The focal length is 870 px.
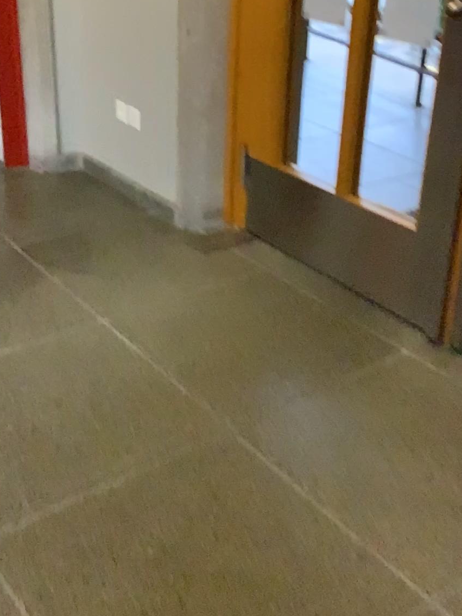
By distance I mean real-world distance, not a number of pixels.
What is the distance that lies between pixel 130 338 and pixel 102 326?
0.39ft

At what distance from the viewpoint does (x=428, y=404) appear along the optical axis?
2429 mm

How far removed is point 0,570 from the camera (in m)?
1.85

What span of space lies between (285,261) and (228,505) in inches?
53.6

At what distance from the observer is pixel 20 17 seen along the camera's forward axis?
12.0 ft

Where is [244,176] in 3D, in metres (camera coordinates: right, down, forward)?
(0.05, -0.51, 3.32)

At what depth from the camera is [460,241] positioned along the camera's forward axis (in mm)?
2541

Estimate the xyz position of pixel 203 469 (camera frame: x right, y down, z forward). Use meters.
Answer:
(-0.07, 0.39, 2.16)

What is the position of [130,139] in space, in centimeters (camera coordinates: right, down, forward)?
(-43, -72, 367)

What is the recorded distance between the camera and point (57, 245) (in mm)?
3285

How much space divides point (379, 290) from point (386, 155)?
1.49 m

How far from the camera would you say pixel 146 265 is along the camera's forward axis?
3.16 meters

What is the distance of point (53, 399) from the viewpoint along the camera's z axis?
94.1 inches

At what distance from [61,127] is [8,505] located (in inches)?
92.3

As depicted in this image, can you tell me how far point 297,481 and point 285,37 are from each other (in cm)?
158

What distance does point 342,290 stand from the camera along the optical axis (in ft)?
9.91

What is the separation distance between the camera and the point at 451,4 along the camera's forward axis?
233 centimetres
